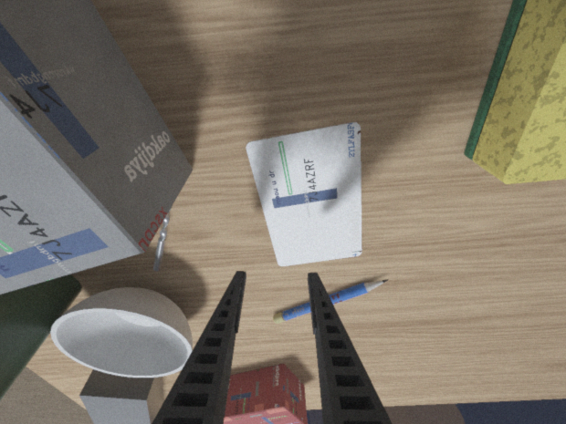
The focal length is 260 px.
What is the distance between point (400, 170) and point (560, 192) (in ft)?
0.301

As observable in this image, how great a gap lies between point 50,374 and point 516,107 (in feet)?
1.340

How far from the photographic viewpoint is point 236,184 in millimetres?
138

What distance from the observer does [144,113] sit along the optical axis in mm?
105

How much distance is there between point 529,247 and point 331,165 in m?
0.144

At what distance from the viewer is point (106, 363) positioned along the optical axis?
0.622ft

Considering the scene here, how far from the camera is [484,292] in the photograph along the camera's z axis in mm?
193

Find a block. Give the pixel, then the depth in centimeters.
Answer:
(121, 401), 21.7 centimeters

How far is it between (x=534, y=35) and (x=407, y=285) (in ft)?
0.490

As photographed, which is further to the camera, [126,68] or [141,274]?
[141,274]

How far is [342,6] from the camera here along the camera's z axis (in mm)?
96

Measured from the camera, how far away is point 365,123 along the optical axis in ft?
0.396

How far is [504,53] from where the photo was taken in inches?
3.97

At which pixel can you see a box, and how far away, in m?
(265,401), 0.232 m

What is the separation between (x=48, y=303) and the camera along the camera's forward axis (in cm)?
15.8

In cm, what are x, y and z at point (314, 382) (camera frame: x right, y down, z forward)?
(3.3, 18.1, 27.7)

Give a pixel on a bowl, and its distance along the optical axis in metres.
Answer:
(125, 334), 0.201 metres

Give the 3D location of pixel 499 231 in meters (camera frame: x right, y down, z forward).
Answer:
(0.131, 0.011, 0.160)

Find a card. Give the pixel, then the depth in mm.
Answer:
(310, 192), 140 mm

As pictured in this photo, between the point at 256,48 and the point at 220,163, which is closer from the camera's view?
the point at 256,48

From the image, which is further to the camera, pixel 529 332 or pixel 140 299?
pixel 529 332

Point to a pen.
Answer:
(334, 297)
